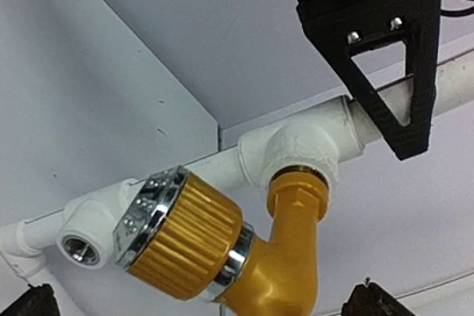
One statement says the empty threaded socket at (80, 245) is right of the image centre; another says it is left. Which should be accepted, the second or the first? the second
If the camera wanted to lean toward the empty threaded socket at (80, 245), which way would it lean, right or left? left
If the faucet at (234, 260) and the empty threaded socket at (80, 245) were towed in a line straight toward the camera, would the faucet at (234, 260) be in front? yes
